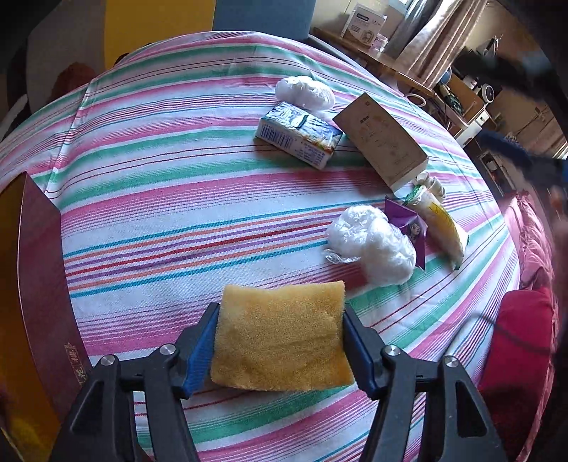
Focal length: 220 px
- So how far away from us is the crumpled white plastic bag @ (305, 91) in this picture? Give it in cm. Answer in JSON.
- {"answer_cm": 20.9}
- Depth comparison between the spot at pixel (214, 118) and the round table @ (149, 185): which is farther? Answer in JSON.
- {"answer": "spot at pixel (214, 118)"}
- Along the viewing direction, how far away is the purple snack packet @ (408, 222)? Give it in cm. Answer in JSON.
- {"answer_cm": 15.7}
- What is the depth value of the blue carton @ (298, 137)? Give it in cm. Answer in JSON.
- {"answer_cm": 17.6}
- Estimate, in the real 3D scene, the distance from the purple snack packet @ (408, 222) to the round table @ (149, 185). Give it in cm. Answer in JSON.
- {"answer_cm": 21.1}
- Which one is farther, camera-wise: the yellow sponge @ (280, 334) or the yellow snack bag @ (446, 231)? Answer in JSON.
- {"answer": "yellow snack bag"}
- Quick sanity check: the tilted beige box @ (382, 144) more than 9cm out from the camera? Answer in JSON.
- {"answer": true}
